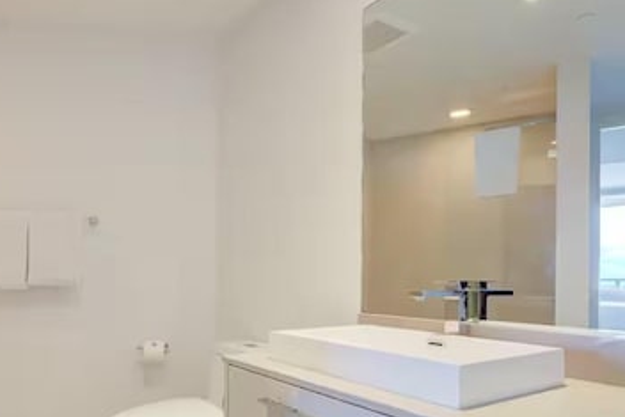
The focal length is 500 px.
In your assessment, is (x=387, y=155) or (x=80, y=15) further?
(x=80, y=15)

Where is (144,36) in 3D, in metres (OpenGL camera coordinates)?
(-0.88, 0.88, -2.62)

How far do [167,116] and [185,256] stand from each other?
0.74 metres

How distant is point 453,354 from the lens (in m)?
1.12

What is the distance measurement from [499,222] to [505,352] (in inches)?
16.2

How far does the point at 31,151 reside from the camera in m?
2.37

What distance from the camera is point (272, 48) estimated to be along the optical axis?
7.42ft

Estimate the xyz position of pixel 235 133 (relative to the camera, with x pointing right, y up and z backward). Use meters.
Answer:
(-0.39, 0.36, -2.52)

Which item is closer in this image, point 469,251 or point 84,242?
point 469,251

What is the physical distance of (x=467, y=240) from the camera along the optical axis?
1.50m

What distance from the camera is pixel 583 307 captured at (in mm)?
1183

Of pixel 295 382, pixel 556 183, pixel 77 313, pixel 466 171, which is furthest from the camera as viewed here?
pixel 77 313

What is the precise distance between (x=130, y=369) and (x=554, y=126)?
208 centimetres

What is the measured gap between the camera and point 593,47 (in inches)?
50.1

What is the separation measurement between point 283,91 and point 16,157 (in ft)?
4.44

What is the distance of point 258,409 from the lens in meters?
1.16

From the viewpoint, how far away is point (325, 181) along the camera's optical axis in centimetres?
190

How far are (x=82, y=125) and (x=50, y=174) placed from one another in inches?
11.8

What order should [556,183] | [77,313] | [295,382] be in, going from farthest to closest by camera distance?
[77,313] > [556,183] > [295,382]

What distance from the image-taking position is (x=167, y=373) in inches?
96.6

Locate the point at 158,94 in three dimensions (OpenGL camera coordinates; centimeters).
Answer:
(-81, 58, -263)

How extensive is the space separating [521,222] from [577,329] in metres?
0.30
